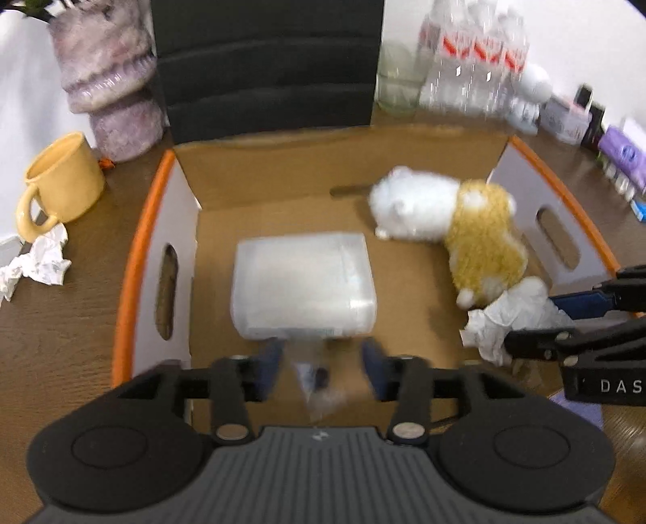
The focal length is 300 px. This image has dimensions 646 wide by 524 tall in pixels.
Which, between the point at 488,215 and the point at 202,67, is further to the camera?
the point at 202,67

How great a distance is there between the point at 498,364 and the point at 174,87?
1.318 ft

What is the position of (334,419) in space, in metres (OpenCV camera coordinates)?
(0.007, 0.090, 0.167)

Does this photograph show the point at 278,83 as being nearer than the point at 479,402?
No

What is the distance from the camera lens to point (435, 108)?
0.420 meters

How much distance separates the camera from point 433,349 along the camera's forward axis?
7.53 inches

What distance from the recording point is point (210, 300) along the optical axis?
20.9cm

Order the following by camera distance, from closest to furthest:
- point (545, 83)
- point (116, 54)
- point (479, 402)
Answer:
1. point (479, 402)
2. point (116, 54)
3. point (545, 83)

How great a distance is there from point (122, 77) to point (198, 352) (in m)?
0.316

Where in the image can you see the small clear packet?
[317,383]

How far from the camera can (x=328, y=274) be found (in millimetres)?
176

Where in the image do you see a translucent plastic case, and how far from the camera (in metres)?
[303,290], 0.170 metres

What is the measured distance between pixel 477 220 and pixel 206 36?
31.4 cm

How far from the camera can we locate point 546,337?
12.9 centimetres

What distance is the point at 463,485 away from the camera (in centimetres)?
4.0

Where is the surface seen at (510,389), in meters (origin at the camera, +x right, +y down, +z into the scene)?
(0.057, 0.036, 0.073)

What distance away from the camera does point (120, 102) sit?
0.866 feet

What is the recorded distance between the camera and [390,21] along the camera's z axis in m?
0.324

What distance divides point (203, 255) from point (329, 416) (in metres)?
0.155

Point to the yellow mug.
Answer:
(60, 185)
